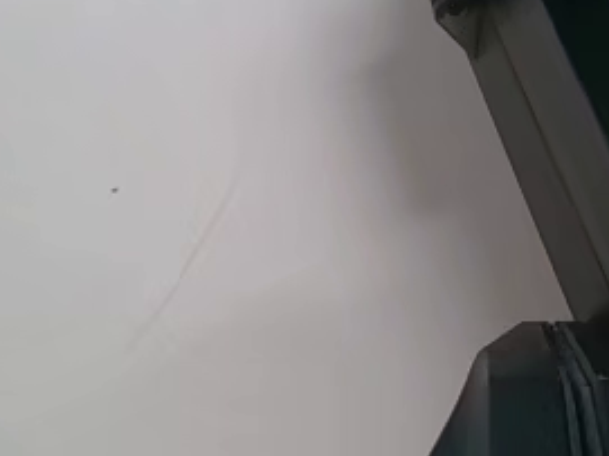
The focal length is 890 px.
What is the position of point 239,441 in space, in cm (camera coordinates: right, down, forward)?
(-0.8, 2.6, 10.8)

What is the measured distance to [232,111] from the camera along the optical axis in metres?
0.134

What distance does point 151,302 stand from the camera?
121mm

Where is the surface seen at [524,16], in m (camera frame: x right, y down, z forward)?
(0.024, -0.023, 0.096)

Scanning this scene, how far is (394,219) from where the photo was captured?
0.120 metres

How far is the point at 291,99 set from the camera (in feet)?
0.435

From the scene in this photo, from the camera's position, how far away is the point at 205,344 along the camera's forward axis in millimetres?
116

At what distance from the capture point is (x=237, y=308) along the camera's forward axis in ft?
0.385

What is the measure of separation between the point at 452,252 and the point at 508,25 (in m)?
0.031

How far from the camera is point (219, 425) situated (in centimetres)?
11.0

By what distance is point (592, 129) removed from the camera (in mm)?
84

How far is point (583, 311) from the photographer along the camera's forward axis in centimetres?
9.5

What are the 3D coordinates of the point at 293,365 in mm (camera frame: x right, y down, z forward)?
(-1, 17, 112)
